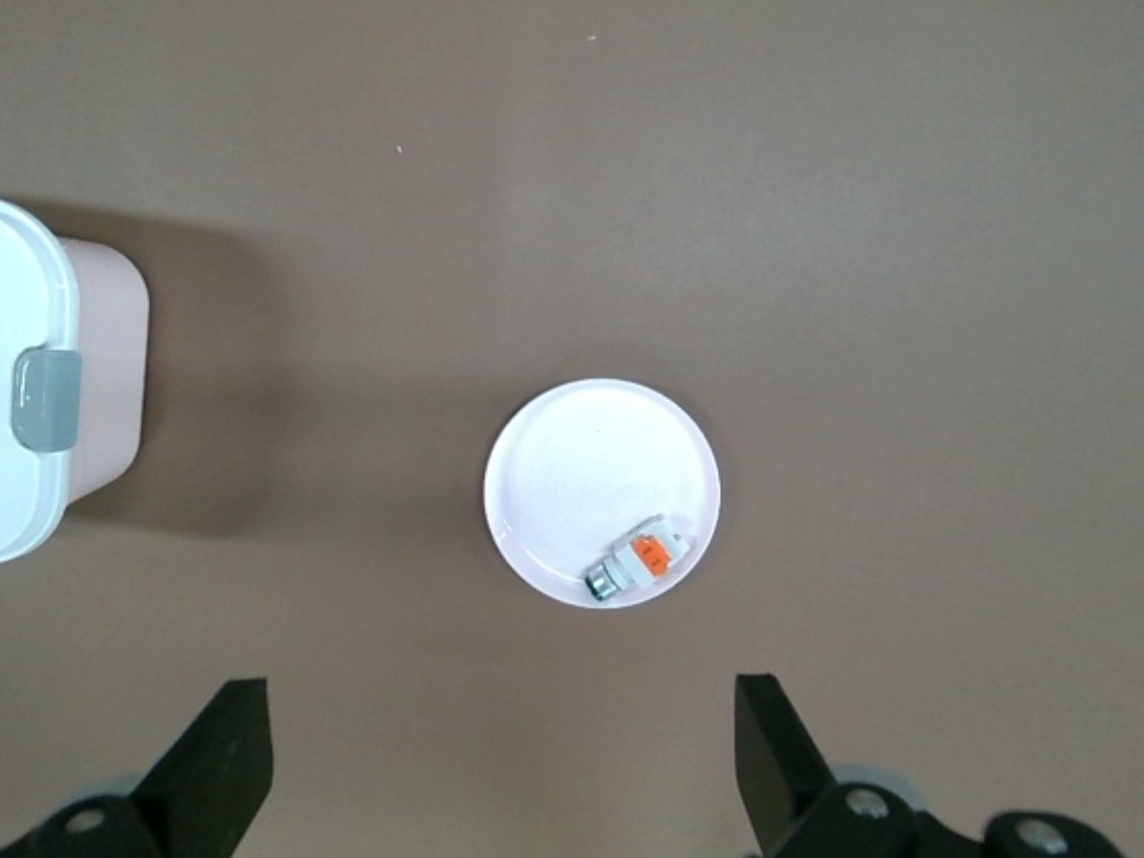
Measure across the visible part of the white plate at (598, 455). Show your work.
Actual size ≈ 18.4 cm
Edge pixels: (486, 493), (719, 493)
Size in the image = 719 − 486 = 233 px
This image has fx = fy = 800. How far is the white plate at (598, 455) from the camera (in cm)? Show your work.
Depth = focal length × actual size ÷ size in the image = 800 × 18.4 ÷ 233 = 63.2 cm
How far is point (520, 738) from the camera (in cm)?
67.2
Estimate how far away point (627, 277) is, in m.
0.614
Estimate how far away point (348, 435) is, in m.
0.645
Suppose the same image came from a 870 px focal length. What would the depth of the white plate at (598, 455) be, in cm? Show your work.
Depth = focal length × actual size ÷ size in the image = 870 × 18.4 ÷ 233 = 68.7 cm
